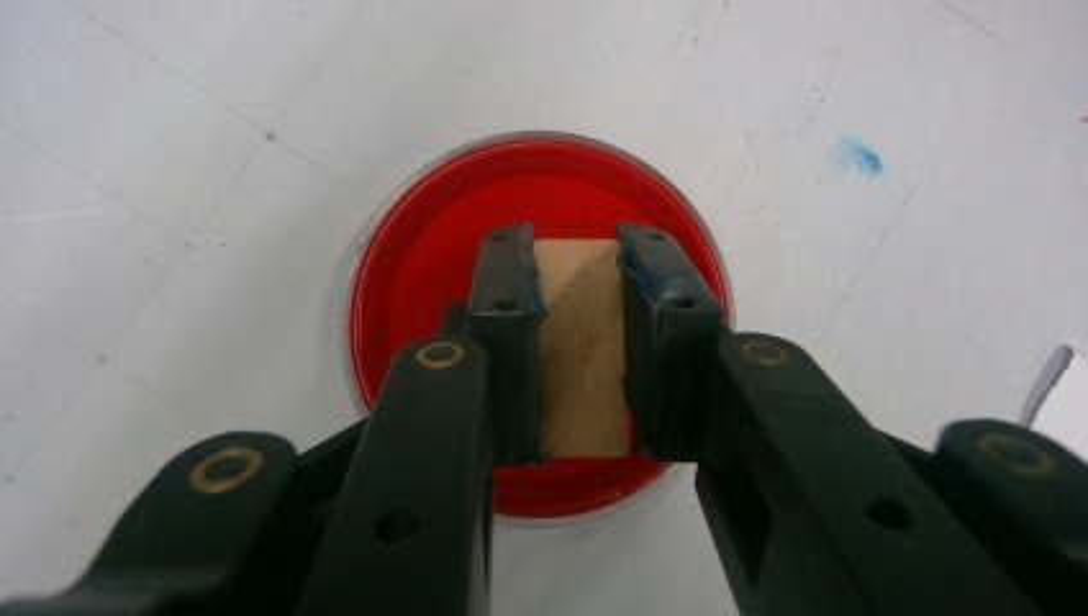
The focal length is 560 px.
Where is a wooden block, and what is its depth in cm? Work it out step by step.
Pixel: (583, 422)
Opposite edges: (577, 238), (585, 456)
Apparent size = √((585 - 577)² + (456 - 238)²) = 218 px
Physical size ≈ 3.6 cm
Depth = focal length × physical size / apparent size = 560 × 3.6 / 218 = 9.2 cm
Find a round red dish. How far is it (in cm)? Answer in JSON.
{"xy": [552, 180], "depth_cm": 11.5}
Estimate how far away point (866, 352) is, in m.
0.13
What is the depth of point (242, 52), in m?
0.13
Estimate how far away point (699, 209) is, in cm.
13.0
